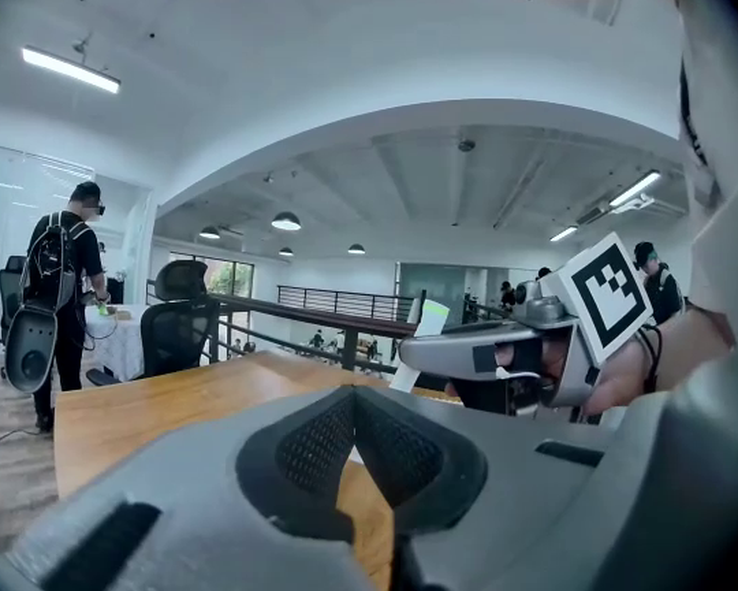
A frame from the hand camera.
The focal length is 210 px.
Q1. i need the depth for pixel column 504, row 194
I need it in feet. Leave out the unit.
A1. 13.5

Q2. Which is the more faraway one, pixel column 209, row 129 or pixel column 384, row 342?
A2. pixel column 384, row 342

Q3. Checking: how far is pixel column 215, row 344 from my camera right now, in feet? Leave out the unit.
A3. 5.0

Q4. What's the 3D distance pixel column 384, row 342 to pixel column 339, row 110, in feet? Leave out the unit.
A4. 23.2

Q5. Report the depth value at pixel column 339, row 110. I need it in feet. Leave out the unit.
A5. 3.3

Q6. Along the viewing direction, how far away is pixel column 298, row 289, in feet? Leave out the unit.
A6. 25.5

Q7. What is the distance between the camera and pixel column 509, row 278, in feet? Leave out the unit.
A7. 19.6

